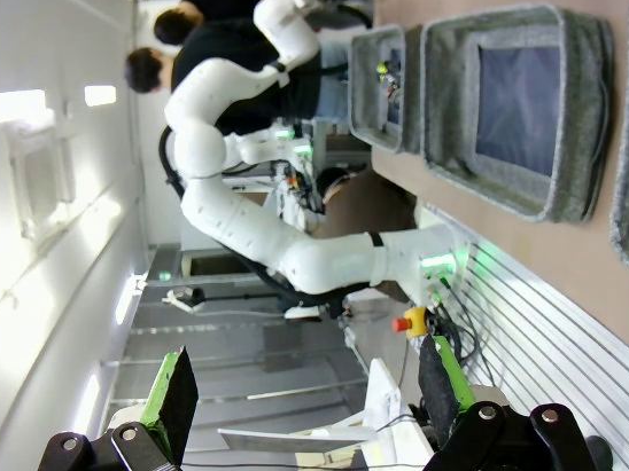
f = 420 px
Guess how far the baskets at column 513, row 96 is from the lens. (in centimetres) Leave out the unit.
49
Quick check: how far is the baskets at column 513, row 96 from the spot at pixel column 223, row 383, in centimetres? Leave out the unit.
394
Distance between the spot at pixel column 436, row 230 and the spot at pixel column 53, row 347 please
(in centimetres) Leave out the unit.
270
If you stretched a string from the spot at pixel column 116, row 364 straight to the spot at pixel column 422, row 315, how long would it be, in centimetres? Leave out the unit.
334
